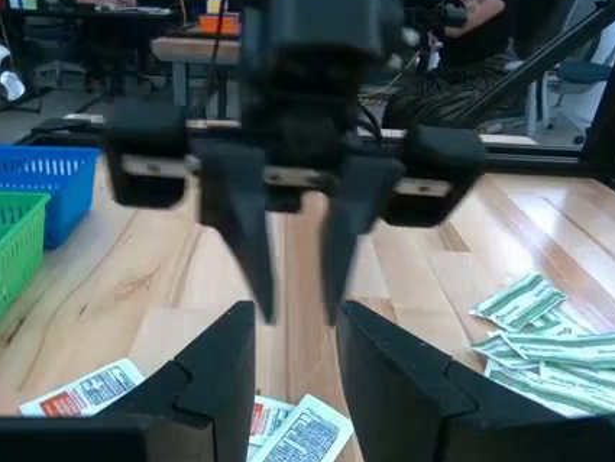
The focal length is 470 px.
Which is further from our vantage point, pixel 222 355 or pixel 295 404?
pixel 295 404

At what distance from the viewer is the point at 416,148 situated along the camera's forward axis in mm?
242

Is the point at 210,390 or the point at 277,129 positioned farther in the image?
the point at 277,129

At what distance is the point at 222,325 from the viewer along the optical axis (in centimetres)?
8.9

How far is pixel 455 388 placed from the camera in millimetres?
67

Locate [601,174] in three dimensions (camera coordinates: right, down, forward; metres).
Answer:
(0.363, -0.070, 0.625)

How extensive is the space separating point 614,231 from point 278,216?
1.095ft

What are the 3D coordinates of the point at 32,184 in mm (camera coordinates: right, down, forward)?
(-271, -46, 435)

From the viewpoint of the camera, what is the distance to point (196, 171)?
218 millimetres

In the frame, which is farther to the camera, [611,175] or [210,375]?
[611,175]

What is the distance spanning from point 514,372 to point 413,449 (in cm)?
24.7

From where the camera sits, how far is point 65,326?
291mm

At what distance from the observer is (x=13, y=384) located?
24.3cm

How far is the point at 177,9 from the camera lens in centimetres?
348.5

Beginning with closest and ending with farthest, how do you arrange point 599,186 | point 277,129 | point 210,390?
1. point 210,390
2. point 277,129
3. point 599,186

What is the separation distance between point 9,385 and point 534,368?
305 millimetres

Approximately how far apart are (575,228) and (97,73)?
150.30 inches

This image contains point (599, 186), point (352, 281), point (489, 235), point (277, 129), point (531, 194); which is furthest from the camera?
point (599, 186)

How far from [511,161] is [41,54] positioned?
3.909 m

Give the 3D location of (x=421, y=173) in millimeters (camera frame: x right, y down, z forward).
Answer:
(58, -30, 250)

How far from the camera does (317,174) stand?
0.233 metres

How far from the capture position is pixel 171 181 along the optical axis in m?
0.229

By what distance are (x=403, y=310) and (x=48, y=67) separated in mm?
4157
